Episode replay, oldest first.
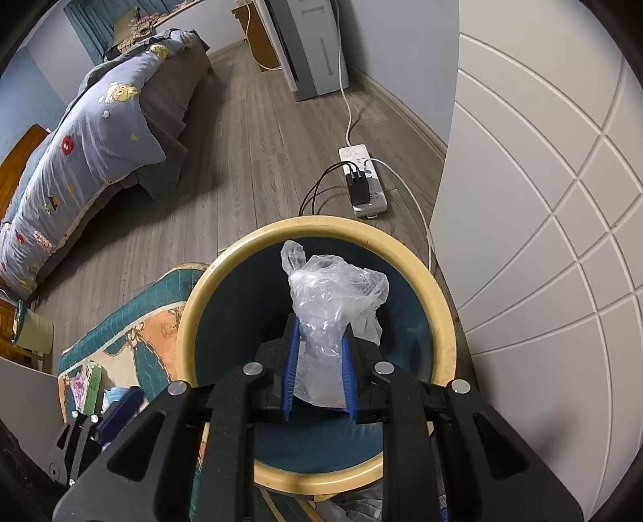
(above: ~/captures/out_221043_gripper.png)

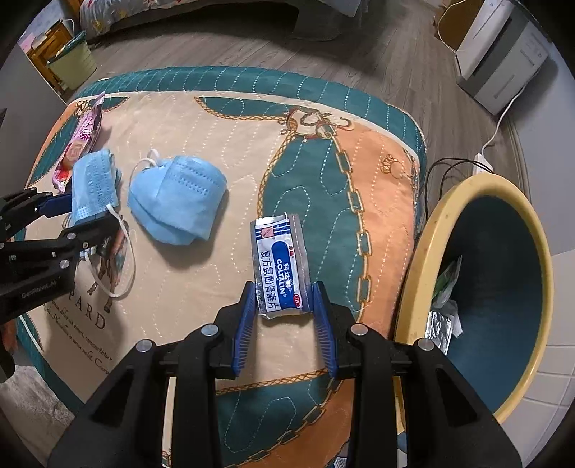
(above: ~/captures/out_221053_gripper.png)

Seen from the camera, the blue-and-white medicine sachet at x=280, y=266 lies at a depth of 11.8 centimeters.
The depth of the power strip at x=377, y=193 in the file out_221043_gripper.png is 52.7 centimeters.
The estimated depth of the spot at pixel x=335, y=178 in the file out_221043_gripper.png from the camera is 61.6 centimeters.
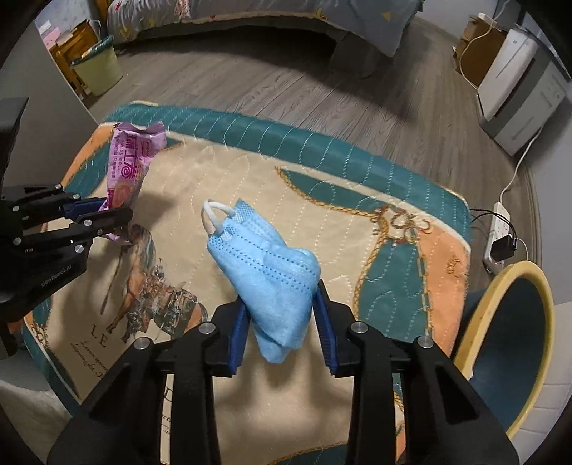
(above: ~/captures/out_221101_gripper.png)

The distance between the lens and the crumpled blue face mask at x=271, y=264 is 9.8 centimeters.
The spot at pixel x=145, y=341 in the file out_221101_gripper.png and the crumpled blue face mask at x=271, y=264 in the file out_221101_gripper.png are 6.4 centimeters apart.
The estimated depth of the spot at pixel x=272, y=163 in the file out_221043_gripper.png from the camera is 70.1 centimeters.
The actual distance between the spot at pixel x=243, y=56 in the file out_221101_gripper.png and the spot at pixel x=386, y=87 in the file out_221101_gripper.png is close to 55.3 centimeters.
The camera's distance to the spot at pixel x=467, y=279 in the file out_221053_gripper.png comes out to 25.7 centimeters.
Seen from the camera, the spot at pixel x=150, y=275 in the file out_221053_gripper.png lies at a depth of 13.7 centimeters.
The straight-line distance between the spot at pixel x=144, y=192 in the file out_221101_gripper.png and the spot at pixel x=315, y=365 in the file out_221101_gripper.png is 21.6 centimeters.
